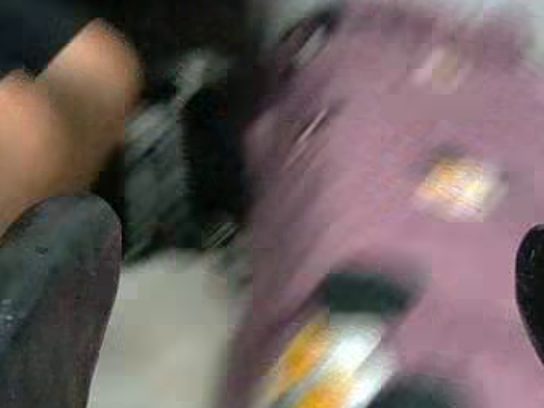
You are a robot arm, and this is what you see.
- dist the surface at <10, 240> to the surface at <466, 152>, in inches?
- about 35.3 inches
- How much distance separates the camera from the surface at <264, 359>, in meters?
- about 0.579 meters
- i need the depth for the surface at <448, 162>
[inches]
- about 34.4 inches
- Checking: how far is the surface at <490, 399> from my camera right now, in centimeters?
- about 45.3 centimeters
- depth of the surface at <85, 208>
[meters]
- about 0.094 meters
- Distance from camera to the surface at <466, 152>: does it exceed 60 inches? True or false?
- false
